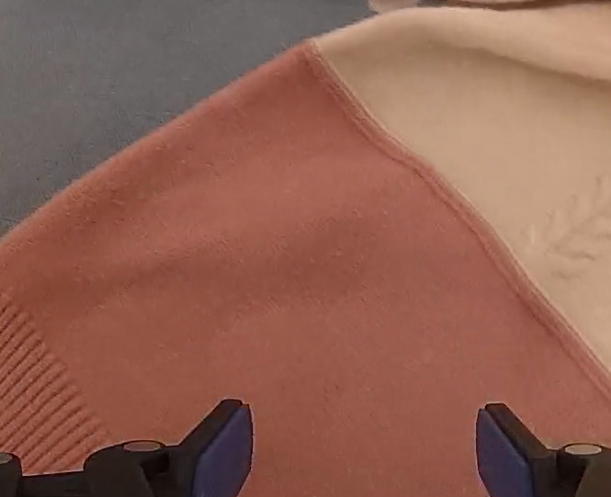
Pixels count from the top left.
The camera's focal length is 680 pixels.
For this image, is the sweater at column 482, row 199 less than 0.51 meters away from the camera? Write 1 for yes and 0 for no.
1
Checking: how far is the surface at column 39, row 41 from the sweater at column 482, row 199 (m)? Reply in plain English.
The real-world distance between the surface at column 39, row 41 and the sweater at column 482, row 199 is approximately 0.179 meters.
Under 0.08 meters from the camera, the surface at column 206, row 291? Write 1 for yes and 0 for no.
0
